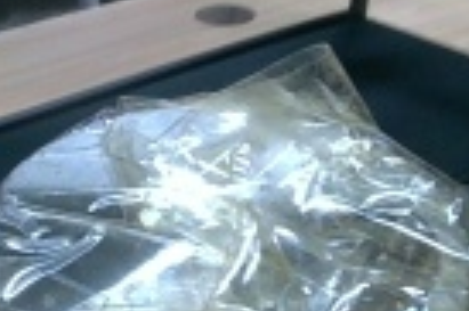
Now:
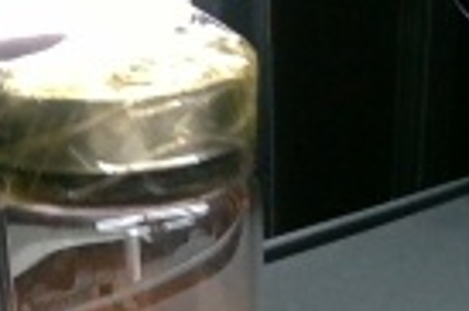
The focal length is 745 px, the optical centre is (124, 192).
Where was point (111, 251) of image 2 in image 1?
moved
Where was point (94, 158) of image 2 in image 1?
moved
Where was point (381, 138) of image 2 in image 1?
out of view
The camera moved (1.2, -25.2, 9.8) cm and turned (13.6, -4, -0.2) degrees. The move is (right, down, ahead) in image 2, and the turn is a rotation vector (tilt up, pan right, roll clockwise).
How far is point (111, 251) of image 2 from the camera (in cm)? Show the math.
Same point in image 1: it moved, so can't triangulate
Depth ≈ 13.5 cm
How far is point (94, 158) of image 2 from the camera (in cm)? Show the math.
Same point in image 1: it moved, so can't triangulate
Depth ≈ 13.1 cm
